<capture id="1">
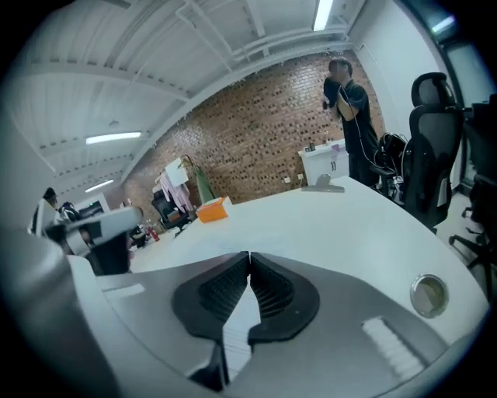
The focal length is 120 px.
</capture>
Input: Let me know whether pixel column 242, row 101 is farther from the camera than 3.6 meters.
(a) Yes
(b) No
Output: (b)
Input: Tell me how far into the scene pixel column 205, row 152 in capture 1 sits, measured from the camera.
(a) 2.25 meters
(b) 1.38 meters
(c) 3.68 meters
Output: (a)
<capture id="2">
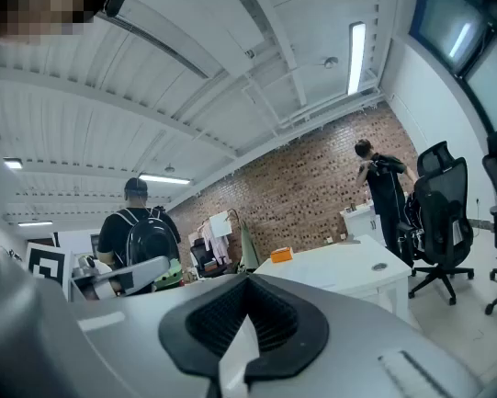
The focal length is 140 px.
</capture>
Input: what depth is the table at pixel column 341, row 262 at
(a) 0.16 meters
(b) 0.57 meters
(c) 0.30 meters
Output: (b)
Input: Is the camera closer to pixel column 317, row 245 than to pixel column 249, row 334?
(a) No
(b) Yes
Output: (a)
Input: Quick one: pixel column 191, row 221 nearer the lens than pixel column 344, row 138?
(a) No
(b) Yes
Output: (a)
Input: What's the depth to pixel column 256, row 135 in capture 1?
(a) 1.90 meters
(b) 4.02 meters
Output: (a)
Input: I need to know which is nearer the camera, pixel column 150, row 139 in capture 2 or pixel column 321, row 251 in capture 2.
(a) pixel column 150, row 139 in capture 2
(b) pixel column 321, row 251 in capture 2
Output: (b)
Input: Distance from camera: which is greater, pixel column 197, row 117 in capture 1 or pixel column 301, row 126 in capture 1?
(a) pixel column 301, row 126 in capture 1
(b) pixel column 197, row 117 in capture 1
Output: (b)
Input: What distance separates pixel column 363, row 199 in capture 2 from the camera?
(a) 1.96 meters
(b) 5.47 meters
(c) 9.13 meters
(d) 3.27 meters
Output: (a)
